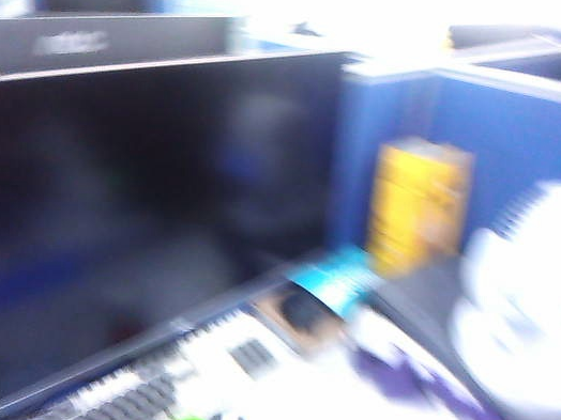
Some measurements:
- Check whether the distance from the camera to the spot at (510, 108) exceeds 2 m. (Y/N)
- N
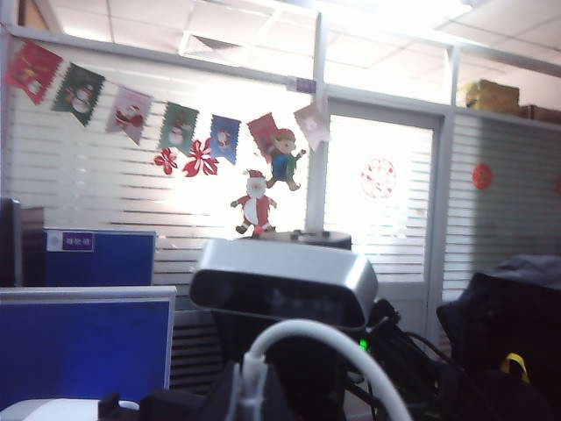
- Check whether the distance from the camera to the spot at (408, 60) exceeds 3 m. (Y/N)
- N
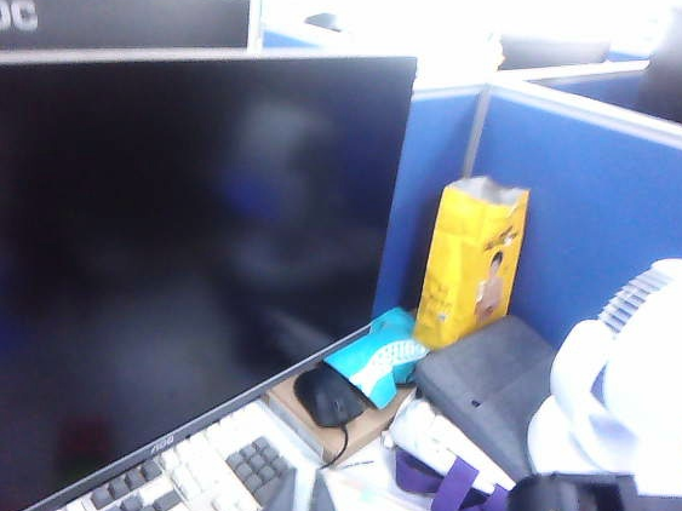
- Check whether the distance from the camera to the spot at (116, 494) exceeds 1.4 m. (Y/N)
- N
